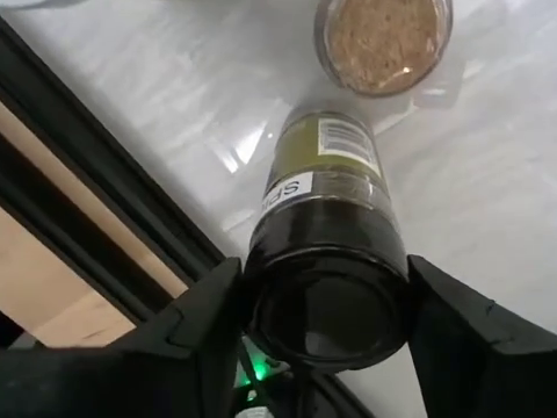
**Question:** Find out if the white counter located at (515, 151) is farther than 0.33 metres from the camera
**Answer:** no

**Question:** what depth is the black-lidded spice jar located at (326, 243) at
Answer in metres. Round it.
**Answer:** 0.08 metres

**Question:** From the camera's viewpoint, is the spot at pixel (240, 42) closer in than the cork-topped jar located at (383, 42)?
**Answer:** no

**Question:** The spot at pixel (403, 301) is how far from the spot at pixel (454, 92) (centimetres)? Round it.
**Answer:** 12 centimetres

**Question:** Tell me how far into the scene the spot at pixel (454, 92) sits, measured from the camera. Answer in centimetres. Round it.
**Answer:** 16 centimetres

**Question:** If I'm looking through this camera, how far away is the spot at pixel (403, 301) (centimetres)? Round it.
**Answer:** 9 centimetres

